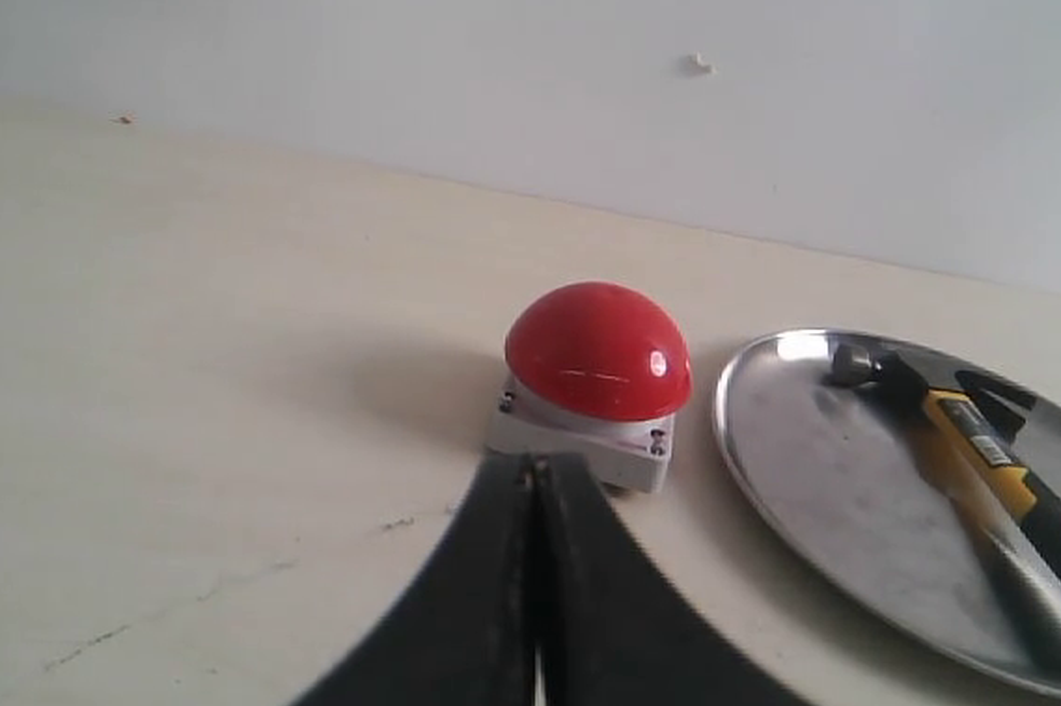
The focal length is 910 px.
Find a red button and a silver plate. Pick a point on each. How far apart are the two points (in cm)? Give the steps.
Red button: at (593, 347), depth ≈ 36.3 cm
Silver plate: at (817, 457), depth ≈ 46.3 cm
Offset across the image ≈ 13.5 cm
Depth offset = 46.3 - 36.3 = 10.0 cm
Distance = √(offset across the image² + depth offset²) = √(13.5² + 10.0²) = 16.8 cm
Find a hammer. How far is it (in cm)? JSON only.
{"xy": [912, 382], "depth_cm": 52.4}
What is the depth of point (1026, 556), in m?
0.433
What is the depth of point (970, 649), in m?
0.368
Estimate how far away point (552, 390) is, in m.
0.365
